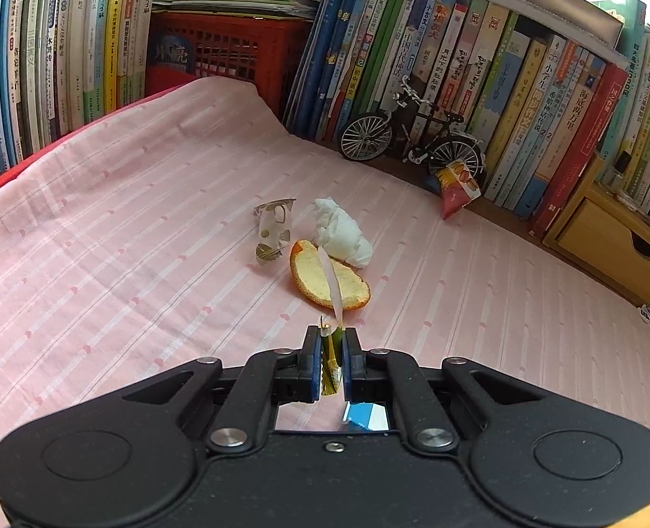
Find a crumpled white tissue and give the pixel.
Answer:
[342,233]

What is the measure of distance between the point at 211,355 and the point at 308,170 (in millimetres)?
222

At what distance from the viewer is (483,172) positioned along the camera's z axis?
399 mm

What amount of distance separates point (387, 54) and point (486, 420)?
38.6 cm

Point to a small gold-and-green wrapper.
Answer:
(328,364)

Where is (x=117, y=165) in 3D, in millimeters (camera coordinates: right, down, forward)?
(-195, -90, 279)

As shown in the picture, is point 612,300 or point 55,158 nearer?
point 55,158

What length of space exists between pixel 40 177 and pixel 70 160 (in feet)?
0.111

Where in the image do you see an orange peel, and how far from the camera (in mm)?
(308,274), 240 mm

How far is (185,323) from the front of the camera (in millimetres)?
208

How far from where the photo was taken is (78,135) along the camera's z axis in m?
0.249

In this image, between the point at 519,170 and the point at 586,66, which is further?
the point at 519,170

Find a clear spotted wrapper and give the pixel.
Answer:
(273, 232)

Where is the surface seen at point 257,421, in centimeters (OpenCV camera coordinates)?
(-1.4, 3.2, 6.5)

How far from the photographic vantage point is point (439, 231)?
0.331 meters

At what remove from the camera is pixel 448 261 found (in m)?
0.302

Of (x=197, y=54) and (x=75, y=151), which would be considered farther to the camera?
(x=197, y=54)

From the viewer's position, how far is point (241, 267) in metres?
0.249

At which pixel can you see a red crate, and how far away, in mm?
(228, 53), 364 mm

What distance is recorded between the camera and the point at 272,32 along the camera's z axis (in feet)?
1.060

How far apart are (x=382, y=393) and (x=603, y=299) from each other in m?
0.373

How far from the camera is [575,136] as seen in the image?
11.91 inches
